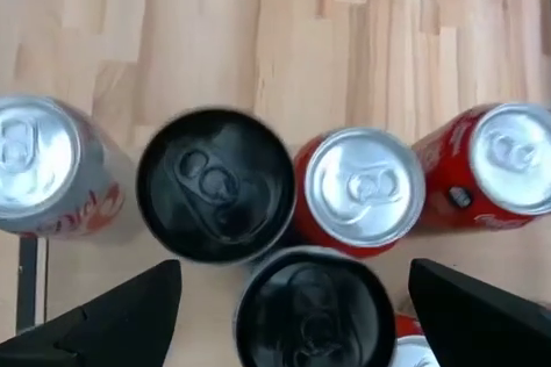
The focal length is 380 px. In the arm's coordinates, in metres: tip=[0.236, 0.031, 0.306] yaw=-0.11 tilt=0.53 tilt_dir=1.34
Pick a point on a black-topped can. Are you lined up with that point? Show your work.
Black-topped can: pixel (216, 181)
Where the gripper would land: (290, 272)
Gap right in the picture ≈ -0.026 m
Gap up in the picture ≈ 0.030 m
Picture right, in the arm's axes = (cos(yaw), sin(yaw)) = (cos(-0.11), sin(-0.11)) = (0.994, -0.110)
Picture up, in the arm's axes = (-sin(yaw), cos(yaw)) = (0.110, 0.994)
Move = gap right × picture right + gap up × picture up = -0.026 × (0.994, -0.110) + 0.030 × (0.110, 0.994) = (-0.023, 0.033) m
New position = tip + move = (0.236, 0.031) + (-0.023, 0.033) = (0.213, 0.064) m
Length of the move = √((-0.023)² + 0.033²) = 0.040 m
Lined up (within 0.02 m)? 0.040 ≥ 0.02, so no
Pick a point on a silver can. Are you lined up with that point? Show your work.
Silver can: pixel (28, 158)
Where the gripper would land: (290, 272)
Gap right in the picture ≈ -0.108 m
Gap up in the picture ≈ 0.047 m
Picture right, in the arm's axes = (cos(yaw), sin(yaw)) = (cos(-0.11), sin(-0.11)) = (0.994, -0.110)
Picture up, in the arm's axes = (-sin(yaw), cos(yaw)) = (0.110, 0.994)
Move = gap right × picture right + gap up × picture up = -0.108 × (0.994, -0.110) + 0.047 × (0.110, 0.994) = (-0.102, 0.059) m
New position = tip + move = (0.236, 0.031) + (-0.102, 0.059) = (0.134, 0.090) m
Length of the move = √((-0.102)² + 0.059²) = 0.118 m
Lined up (within 0.02 m)? 0.118 ≥ 0.02, so no
